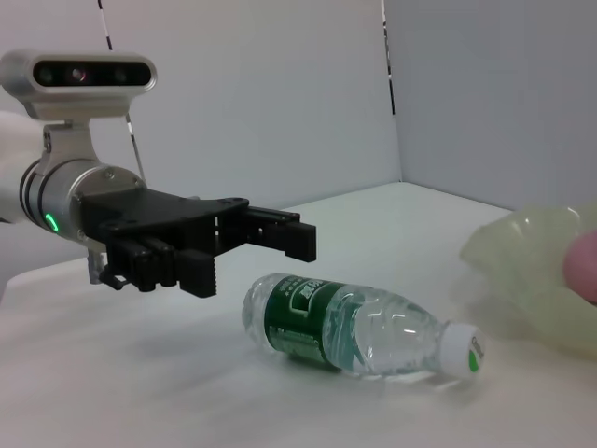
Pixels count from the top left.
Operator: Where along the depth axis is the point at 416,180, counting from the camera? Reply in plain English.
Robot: In camera coordinates, the point at 416,180 has a depth of 88.5cm.
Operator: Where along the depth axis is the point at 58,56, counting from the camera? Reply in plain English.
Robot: In camera coordinates, the point at 58,56 has a depth of 33.3cm.
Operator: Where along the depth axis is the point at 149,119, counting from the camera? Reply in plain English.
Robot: In camera coordinates, the point at 149,119 has a depth of 77.8cm.
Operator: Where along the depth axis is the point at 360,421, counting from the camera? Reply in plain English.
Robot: In camera coordinates, the point at 360,421 has a depth of 35.1cm.
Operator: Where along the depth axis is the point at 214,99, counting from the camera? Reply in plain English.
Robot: In camera coordinates, the point at 214,99 has a depth of 80.1cm.
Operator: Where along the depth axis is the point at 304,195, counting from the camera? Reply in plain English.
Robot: In camera coordinates, the point at 304,195 has a depth of 88.1cm.
